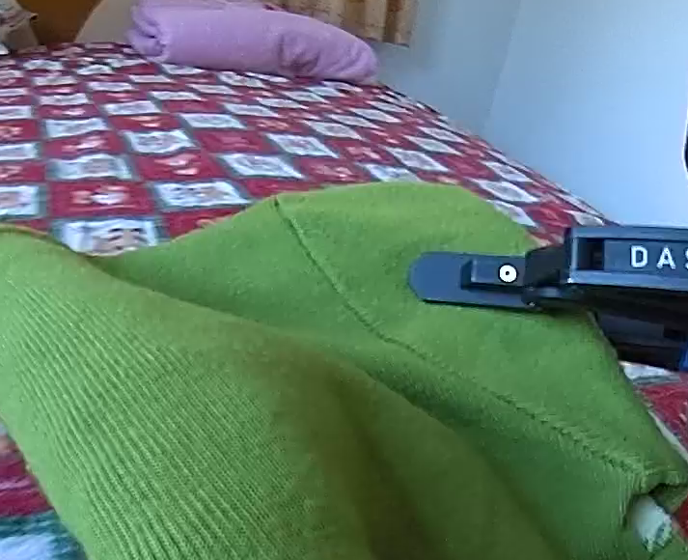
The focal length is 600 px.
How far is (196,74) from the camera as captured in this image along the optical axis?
3.807ft

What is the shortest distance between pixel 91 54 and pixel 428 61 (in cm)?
122.1

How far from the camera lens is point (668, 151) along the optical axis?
1.591 meters

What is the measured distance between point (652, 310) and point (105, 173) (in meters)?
0.521

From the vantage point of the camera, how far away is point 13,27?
48.85 inches

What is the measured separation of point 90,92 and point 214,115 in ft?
0.846

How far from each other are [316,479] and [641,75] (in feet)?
6.480

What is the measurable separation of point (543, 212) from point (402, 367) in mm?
657

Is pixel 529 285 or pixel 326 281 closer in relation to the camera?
pixel 529 285

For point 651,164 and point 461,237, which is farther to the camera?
point 651,164

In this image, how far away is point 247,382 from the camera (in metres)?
0.112

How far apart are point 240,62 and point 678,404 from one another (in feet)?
3.734

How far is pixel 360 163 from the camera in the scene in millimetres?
758

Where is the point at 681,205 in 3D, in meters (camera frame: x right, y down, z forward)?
(0.998, -0.283, 1.557)

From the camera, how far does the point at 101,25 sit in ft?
4.930

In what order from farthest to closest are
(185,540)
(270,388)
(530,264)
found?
(530,264) > (270,388) > (185,540)

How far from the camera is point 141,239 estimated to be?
0.438m

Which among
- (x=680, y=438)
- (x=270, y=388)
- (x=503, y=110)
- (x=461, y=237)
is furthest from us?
(x=503, y=110)

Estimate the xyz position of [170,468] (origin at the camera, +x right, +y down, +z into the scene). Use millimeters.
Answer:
(-29, 31, 92)

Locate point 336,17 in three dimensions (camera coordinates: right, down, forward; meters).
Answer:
(-0.002, -0.831, 1.728)

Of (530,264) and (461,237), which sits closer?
(530,264)

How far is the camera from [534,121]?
2113mm

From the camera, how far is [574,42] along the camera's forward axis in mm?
1902
